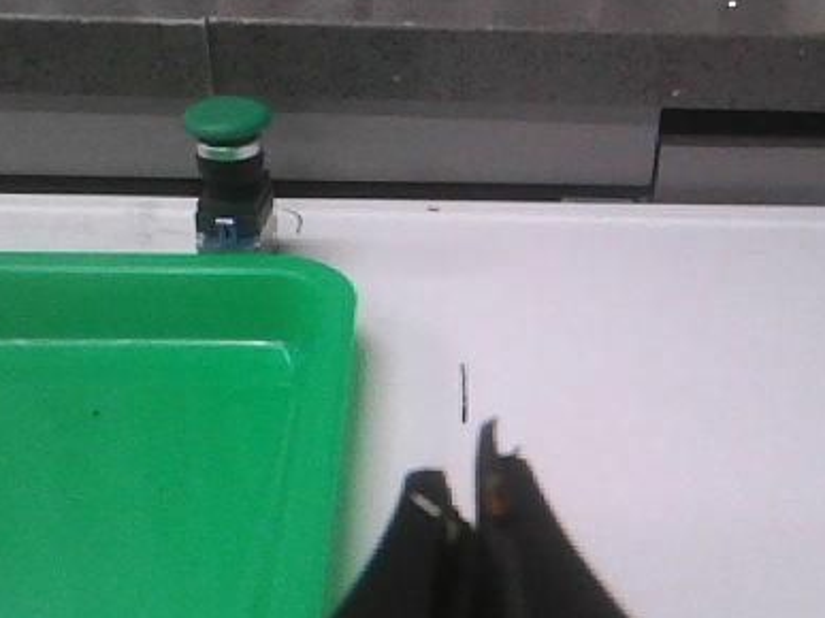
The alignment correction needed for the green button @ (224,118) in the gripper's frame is 10.2 cm left and 3.0 cm down.
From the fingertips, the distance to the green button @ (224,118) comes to 35.8 cm.
